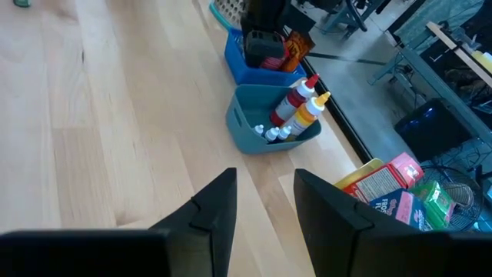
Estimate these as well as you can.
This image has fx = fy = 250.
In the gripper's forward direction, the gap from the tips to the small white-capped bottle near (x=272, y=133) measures 27.6 centimetres.
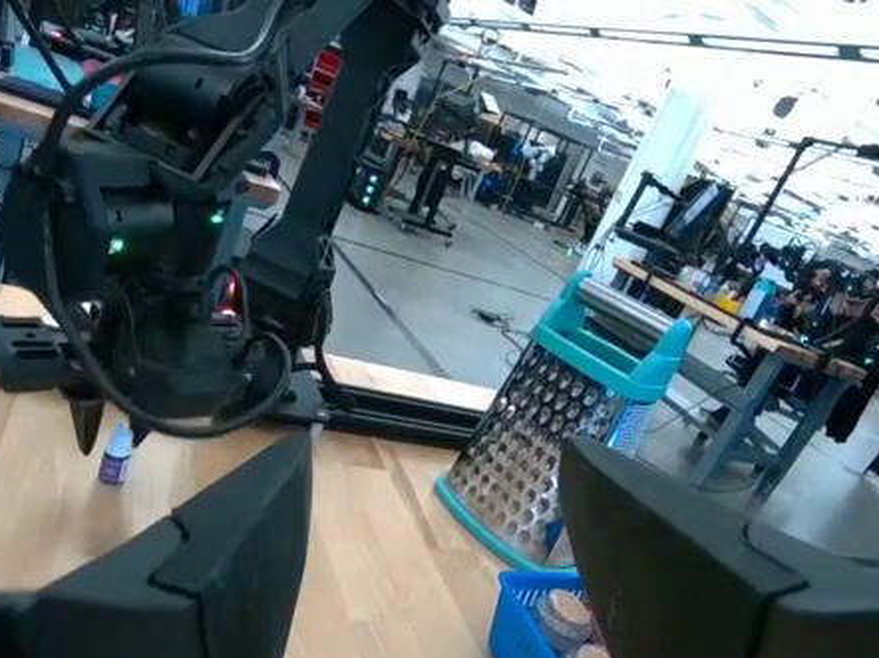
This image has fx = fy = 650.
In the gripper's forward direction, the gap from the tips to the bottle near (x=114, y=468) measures 30.8 centimetres.
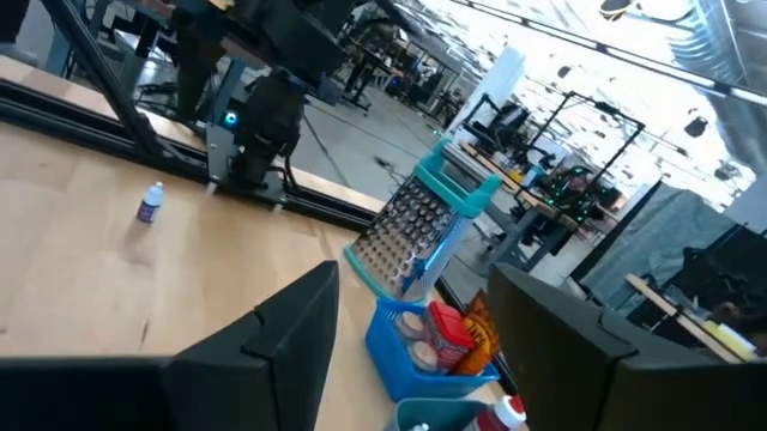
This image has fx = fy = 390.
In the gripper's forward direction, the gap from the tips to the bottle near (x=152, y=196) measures 31.7 centimetres.
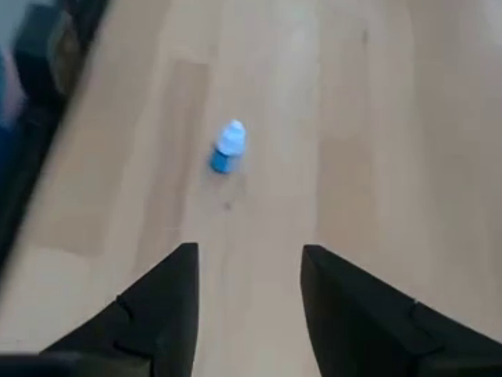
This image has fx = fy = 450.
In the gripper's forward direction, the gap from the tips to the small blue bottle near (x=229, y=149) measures 19.4 centimetres.
